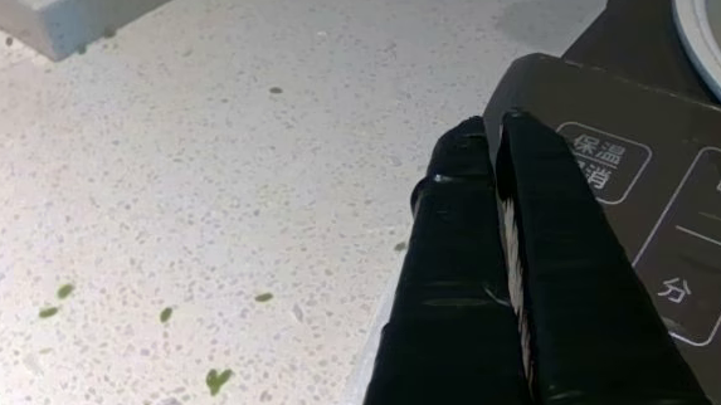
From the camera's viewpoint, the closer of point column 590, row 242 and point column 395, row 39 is point column 590, row 242.
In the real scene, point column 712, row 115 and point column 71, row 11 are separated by 48.5 centimeters, point to point.
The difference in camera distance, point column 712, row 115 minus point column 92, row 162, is -31.8 centimeters.
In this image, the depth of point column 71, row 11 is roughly 56.6 centimeters.
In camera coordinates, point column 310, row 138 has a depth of 49.7 centimeters.
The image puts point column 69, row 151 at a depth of 50.4 centimeters.
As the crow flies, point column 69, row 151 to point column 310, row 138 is 14.2 centimeters.
